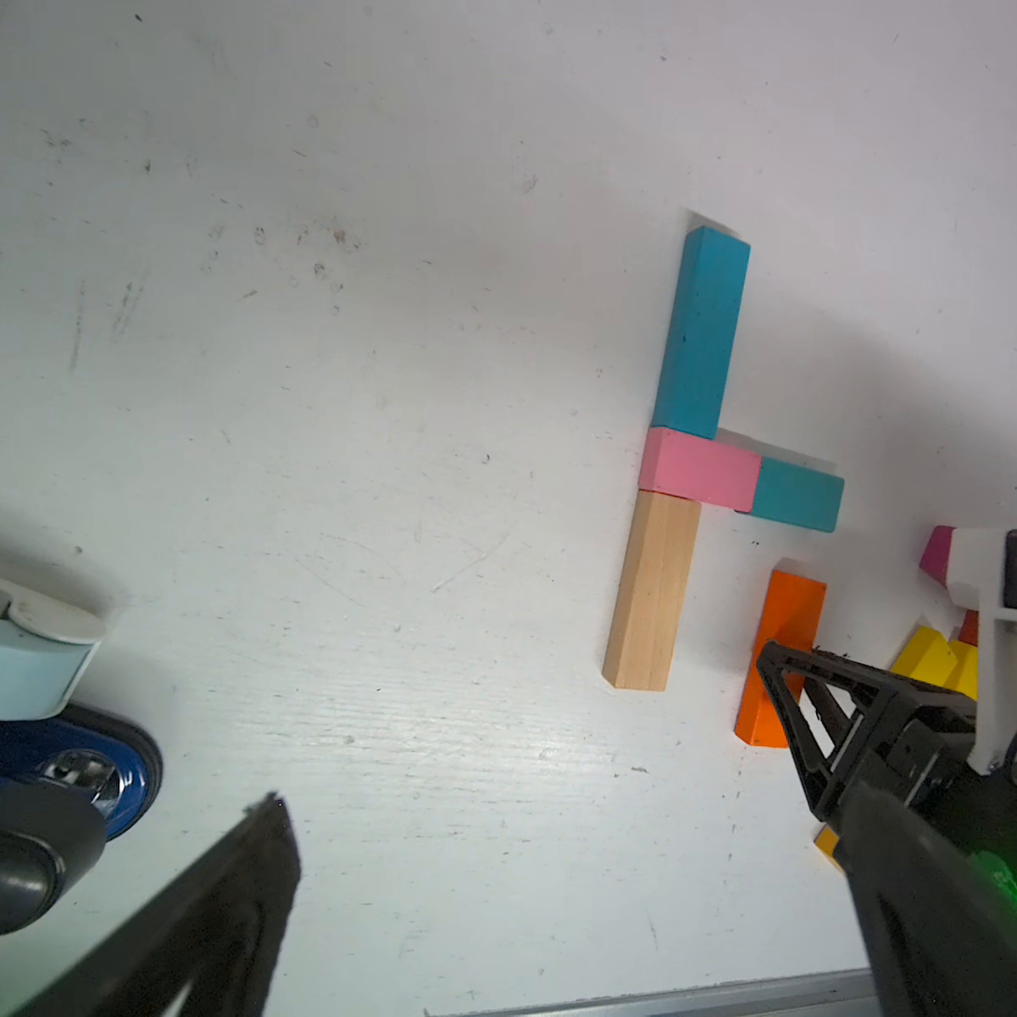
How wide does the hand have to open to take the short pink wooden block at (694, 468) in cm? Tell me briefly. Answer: roughly 2.9 cm
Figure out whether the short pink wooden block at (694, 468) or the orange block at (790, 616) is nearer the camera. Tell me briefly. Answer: The short pink wooden block is closest.
